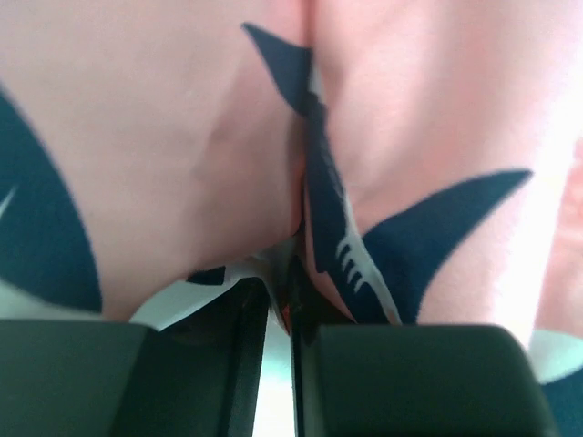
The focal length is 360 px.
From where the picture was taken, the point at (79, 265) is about 0.104 metres away.
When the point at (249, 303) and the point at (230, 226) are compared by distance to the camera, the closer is the point at (249, 303).
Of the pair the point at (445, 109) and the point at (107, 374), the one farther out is the point at (445, 109).
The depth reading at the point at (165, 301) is 0.124 metres.
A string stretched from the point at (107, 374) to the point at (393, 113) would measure 0.100 metres.
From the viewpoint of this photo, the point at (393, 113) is 0.107 metres away.
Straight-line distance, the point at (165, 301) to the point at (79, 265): 0.031 metres.
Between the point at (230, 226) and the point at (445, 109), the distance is 0.075 metres.
